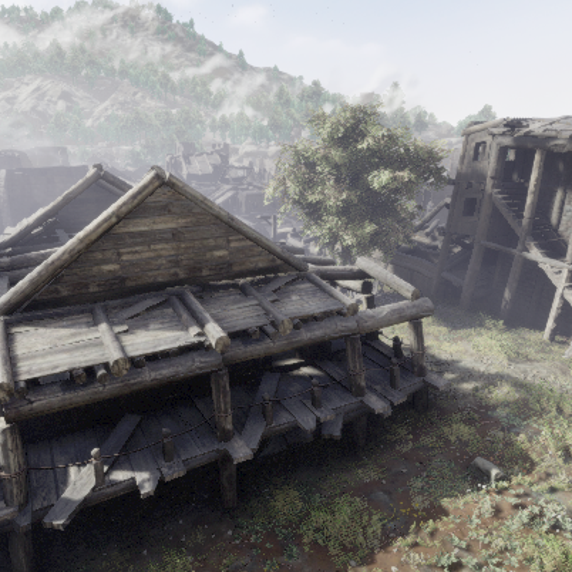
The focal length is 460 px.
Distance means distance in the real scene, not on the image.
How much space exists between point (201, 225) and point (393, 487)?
8332 mm

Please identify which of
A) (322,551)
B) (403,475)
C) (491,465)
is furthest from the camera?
(403,475)

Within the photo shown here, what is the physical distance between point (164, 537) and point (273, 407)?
411 centimetres

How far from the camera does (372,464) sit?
12.3 metres

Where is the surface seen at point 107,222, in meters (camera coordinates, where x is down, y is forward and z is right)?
(-1.53, 10.68, -4.34)

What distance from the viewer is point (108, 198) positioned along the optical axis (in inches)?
931

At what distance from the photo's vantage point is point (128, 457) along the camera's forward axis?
33.4ft

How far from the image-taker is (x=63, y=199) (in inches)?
717

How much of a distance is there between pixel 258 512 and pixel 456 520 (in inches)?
173

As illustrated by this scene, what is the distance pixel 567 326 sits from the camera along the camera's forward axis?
77.7 feet

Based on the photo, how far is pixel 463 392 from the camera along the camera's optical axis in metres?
15.5

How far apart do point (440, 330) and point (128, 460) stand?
15604 mm

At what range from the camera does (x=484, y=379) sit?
16023 mm

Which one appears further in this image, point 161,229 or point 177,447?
point 161,229

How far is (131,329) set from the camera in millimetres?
10340

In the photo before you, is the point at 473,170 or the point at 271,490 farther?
the point at 473,170

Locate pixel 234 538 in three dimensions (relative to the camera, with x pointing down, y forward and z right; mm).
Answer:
(5730, 10224, -1209)

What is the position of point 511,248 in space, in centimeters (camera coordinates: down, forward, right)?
(-184, 2335, 1089)

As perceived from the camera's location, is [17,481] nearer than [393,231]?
Yes

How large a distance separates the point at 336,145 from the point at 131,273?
18098 mm

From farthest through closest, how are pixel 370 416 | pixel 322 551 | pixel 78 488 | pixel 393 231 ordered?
pixel 393 231 > pixel 370 416 > pixel 322 551 > pixel 78 488

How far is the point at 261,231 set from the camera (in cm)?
5445

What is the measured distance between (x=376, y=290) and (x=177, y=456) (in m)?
18.5
